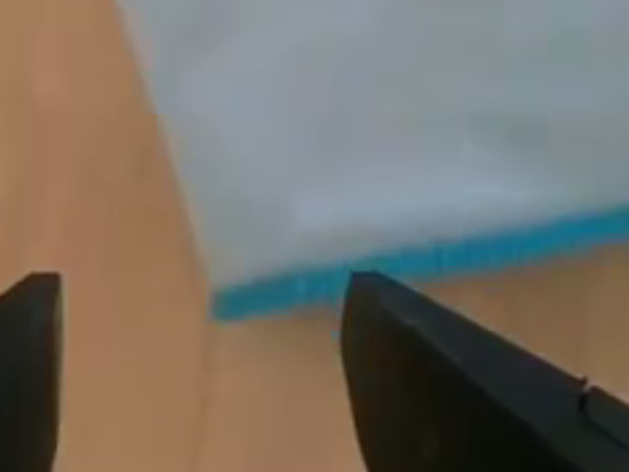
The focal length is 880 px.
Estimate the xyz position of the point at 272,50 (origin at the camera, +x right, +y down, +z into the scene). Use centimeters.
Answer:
(-0.8, -3.4, 16.1)

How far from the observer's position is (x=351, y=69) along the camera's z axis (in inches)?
6.26

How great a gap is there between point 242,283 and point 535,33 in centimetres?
6.6

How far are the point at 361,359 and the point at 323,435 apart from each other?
0.068 m

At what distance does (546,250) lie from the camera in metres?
0.157

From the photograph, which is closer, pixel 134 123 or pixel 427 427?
pixel 427 427

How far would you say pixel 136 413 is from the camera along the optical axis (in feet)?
0.571

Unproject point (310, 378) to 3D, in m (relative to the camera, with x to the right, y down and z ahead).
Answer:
(-0.002, 0.026, 0.167)

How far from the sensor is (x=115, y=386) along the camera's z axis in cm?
17.4

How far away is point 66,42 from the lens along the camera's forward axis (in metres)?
0.168

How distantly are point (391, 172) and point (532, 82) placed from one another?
1.06 inches

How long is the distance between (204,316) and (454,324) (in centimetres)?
8.2

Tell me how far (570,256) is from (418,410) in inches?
2.97

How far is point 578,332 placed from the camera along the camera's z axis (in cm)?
15.8

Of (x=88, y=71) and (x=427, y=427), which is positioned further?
(x=88, y=71)

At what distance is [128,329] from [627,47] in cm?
10.1

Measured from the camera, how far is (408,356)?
90 mm

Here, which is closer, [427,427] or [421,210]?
[427,427]

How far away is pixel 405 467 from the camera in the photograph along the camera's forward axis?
0.305 ft

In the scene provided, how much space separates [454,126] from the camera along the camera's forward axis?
157 millimetres

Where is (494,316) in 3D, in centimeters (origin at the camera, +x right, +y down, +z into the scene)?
(2.9, 1.3, 16.0)
